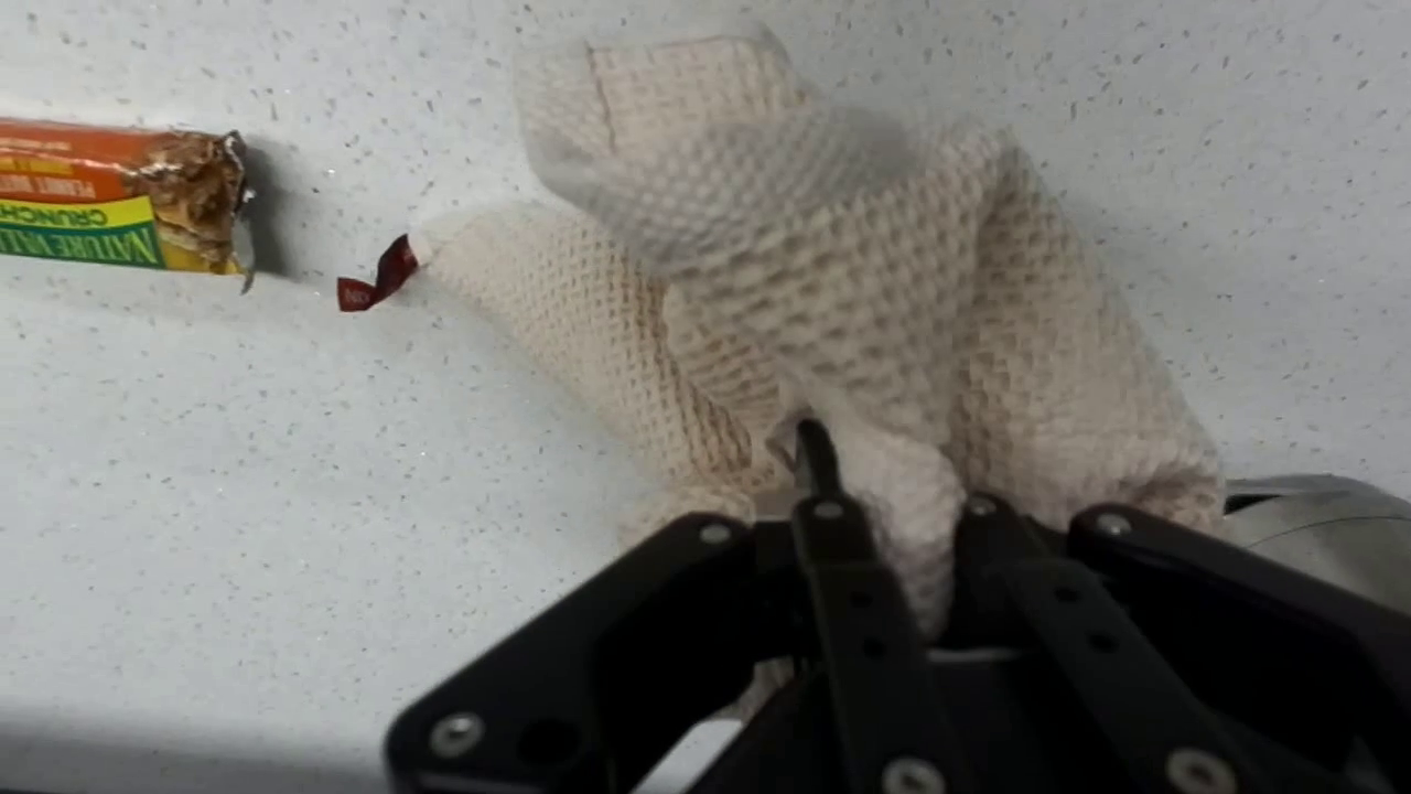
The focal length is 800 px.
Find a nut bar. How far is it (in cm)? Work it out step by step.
Pixel: (119, 196)
Opposite edges: (122, 264), (130, 129)
Apparent size = √((130 − 122)² + (264 − 129)²) = 135 px
Real size ≈ 4.3 cm
Depth = focal length × real size / apparent size = 800 × 4.3 / 135 = 25.5 cm
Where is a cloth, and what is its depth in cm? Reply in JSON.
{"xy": [806, 257], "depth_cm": 12.8}
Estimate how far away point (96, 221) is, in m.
0.253
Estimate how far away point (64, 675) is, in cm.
39.8
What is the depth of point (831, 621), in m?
0.092
